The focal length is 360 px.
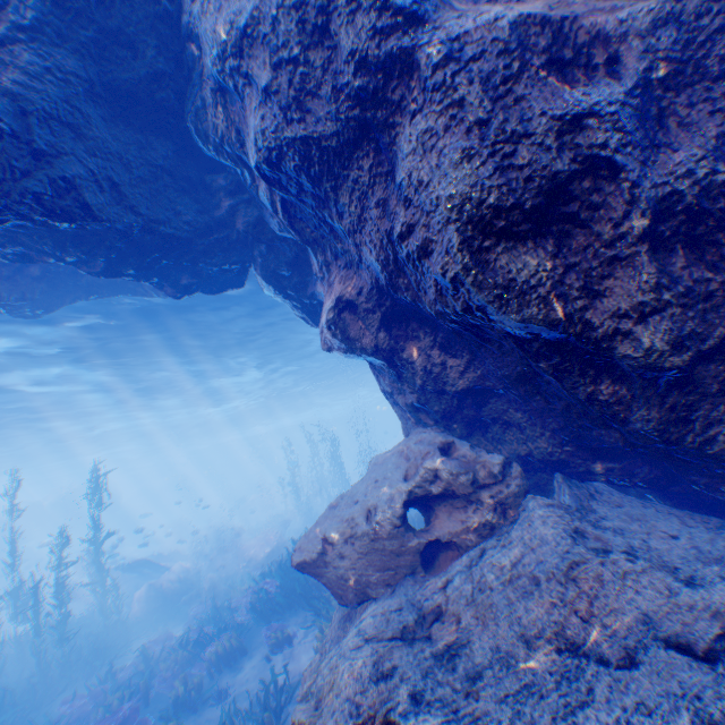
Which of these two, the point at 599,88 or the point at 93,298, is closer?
the point at 599,88

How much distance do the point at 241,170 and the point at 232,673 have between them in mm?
13442

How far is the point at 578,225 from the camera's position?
3141 mm

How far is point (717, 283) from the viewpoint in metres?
3.01

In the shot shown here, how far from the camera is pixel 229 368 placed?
24719mm

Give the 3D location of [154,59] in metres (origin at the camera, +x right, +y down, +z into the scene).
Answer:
(-2.91, -4.24, 5.07)

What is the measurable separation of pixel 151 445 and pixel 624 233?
5701cm

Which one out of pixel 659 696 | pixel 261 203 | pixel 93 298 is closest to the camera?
pixel 659 696

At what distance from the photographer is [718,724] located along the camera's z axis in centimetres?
244

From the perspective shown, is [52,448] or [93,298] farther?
[52,448]

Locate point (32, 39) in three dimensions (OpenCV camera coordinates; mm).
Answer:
(-3982, -3900, 4371)

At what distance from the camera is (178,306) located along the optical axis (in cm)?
1462

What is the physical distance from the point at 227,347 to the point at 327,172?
1769 centimetres

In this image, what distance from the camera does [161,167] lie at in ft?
19.4

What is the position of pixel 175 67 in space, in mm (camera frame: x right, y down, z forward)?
(-2713, -4271, 5246)

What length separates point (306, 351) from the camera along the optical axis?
25.8 metres

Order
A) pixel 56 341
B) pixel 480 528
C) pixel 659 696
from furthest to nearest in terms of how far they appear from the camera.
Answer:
pixel 56 341, pixel 480 528, pixel 659 696

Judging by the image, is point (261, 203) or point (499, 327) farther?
point (261, 203)

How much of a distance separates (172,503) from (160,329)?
60.8m

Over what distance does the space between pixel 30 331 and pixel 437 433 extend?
15591mm

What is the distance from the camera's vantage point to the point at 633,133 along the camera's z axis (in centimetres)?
307

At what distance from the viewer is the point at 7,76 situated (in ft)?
13.9

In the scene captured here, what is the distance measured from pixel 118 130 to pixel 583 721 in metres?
8.41
